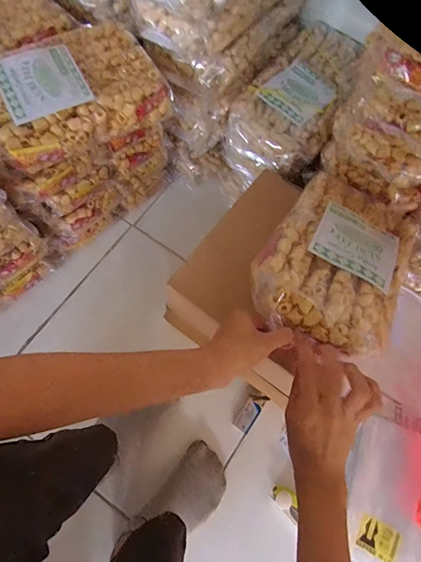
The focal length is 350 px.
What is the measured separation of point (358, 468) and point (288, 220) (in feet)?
1.41

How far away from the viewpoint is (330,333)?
13.82 inches

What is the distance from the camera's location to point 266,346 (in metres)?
0.35

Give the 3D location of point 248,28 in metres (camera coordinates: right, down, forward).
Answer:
(0.056, -0.374, 0.514)

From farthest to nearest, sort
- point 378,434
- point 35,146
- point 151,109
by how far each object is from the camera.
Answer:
point 378,434, point 151,109, point 35,146

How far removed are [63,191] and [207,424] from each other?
0.44 metres

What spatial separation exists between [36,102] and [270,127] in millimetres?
332

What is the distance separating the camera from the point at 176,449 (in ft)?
1.91

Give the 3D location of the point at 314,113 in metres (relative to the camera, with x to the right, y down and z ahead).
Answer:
(0.161, -0.259, 0.537)

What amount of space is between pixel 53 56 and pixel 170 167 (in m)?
0.30

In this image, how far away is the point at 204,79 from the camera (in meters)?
0.52

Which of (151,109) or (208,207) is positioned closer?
(151,109)

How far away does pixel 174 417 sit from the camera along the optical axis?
589 mm

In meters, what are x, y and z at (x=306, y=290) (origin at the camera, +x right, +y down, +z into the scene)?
(0.104, 0.011, 0.375)

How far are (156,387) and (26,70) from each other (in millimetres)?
425

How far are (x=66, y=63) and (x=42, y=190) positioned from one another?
6.60 inches

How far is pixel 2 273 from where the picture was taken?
0.56 meters

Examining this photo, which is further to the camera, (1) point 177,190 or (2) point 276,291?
(1) point 177,190

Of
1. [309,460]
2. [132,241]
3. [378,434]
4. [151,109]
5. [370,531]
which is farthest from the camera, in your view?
[132,241]

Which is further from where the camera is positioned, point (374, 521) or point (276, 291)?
point (374, 521)

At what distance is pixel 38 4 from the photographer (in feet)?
1.66

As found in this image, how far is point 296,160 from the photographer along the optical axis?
0.55 meters

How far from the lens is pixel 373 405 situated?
0.32m
